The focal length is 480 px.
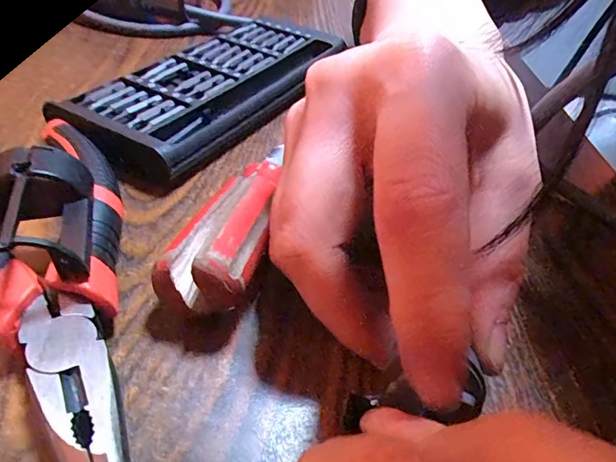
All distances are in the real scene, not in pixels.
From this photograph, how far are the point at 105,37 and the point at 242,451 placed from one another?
10.08 inches

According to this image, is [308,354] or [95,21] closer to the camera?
[308,354]

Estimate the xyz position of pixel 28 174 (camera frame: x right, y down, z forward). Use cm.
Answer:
(-7.6, -1.5, 13.0)

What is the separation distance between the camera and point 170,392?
12.2cm

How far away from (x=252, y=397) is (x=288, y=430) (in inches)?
0.52

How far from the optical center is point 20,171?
12.9cm

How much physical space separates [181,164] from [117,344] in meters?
0.075

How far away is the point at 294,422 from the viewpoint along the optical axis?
11.9 centimetres

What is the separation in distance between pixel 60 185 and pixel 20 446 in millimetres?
67

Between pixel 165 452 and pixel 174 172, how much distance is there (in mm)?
102

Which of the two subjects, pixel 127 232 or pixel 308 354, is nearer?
pixel 308 354

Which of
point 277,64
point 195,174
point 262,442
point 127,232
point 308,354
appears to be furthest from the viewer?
point 277,64

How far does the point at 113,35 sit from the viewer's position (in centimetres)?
28.0

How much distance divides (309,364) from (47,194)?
8.8cm

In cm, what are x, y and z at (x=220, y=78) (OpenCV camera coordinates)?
(-4.1, -7.1, 22.3)

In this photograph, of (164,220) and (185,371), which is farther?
(164,220)

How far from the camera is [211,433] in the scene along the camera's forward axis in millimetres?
116

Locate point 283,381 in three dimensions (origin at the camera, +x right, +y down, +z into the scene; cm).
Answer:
(-0.7, 4.1, 12.9)

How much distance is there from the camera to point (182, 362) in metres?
0.129

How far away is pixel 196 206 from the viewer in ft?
0.579

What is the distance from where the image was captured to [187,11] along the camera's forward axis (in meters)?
0.287

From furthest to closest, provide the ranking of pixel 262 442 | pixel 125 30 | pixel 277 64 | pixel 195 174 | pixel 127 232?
pixel 125 30 → pixel 277 64 → pixel 195 174 → pixel 127 232 → pixel 262 442

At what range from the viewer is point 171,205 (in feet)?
0.572
